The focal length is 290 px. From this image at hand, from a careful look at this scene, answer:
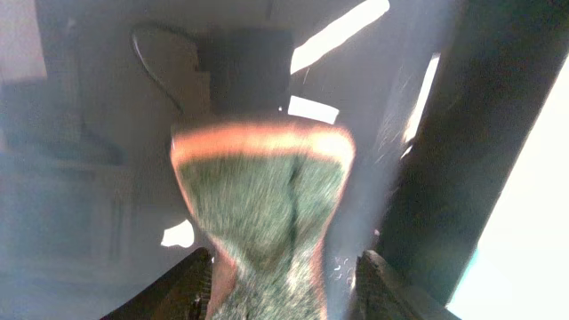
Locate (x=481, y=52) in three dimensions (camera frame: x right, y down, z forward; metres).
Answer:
(0.061, -0.034, 0.090)

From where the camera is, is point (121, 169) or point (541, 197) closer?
point (121, 169)

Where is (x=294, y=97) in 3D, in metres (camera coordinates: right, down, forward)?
(0.003, -0.022, 0.099)

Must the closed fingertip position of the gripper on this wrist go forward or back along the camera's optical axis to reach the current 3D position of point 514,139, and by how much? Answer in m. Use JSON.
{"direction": "back", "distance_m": 0.019}

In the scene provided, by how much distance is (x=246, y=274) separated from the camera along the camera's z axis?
0.307 ft

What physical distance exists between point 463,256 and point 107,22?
0.420 feet

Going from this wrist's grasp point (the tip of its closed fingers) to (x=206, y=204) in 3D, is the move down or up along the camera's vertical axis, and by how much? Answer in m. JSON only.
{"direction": "up", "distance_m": 0.021}

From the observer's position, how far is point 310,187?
0.271 feet

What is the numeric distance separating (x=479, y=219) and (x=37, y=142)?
141 mm

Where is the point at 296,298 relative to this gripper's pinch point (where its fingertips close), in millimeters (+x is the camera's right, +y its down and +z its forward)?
(5, 14, 5)

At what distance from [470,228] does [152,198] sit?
0.347 feet

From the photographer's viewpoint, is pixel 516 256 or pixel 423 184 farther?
pixel 516 256

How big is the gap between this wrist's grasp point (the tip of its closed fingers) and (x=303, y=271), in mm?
8

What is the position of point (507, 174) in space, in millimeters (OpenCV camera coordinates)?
(59, 4, 77)

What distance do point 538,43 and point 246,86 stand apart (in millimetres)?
81

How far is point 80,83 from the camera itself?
0.296ft

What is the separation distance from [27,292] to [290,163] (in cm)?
11.9

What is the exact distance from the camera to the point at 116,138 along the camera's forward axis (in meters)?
0.10

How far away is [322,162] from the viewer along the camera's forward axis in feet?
0.27

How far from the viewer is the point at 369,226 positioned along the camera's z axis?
4.68 inches

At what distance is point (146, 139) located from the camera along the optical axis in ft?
0.32

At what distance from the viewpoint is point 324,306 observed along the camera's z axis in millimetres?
111

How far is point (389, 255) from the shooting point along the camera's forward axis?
11.9cm
